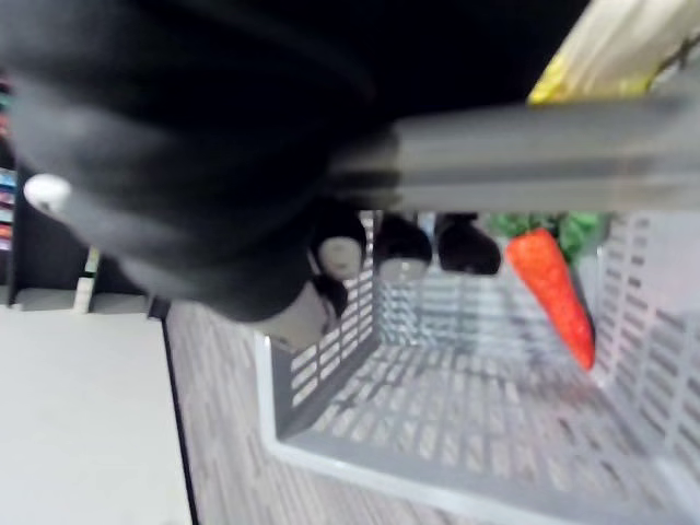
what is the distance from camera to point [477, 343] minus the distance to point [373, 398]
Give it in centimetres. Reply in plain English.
Point [477, 343] sits 7.1 cm further back.
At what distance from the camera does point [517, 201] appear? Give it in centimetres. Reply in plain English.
That's 6.4 cm.
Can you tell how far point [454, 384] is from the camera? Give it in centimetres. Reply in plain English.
31.5 cm or so.
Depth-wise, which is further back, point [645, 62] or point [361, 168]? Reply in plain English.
Point [645, 62] is deeper.
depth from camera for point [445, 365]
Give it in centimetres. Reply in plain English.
Around 34.6 cm.
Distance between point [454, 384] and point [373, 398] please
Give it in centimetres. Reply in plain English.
Straight line: 8.1 cm.
